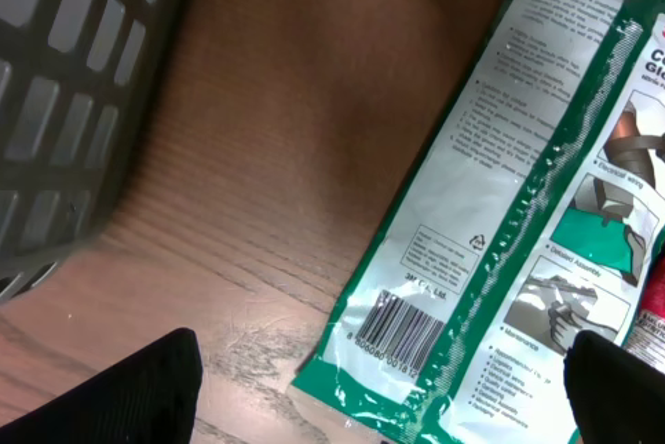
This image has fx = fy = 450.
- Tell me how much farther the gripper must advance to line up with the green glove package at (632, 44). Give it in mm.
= 164
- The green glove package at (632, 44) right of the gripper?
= yes
